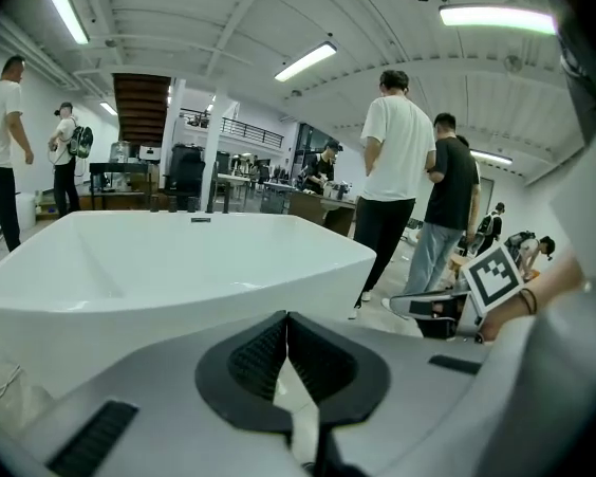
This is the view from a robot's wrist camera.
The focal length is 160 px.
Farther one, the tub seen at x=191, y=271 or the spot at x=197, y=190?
Of the tub seen at x=191, y=271 and the spot at x=197, y=190, the one farther from the camera is the spot at x=197, y=190.
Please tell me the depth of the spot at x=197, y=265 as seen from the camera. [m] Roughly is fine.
The depth of the spot at x=197, y=265 is 0.36m.
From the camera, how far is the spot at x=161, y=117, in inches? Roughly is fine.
Relative to the camera, the spot at x=161, y=117 sits at a depth of 97in.
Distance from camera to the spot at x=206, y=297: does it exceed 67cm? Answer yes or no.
No
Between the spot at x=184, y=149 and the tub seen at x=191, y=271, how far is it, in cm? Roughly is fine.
The straight-line distance between the tub seen at x=191, y=271 and the spot at x=184, y=149 is 337cm.
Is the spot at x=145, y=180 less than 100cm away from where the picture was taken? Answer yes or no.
No
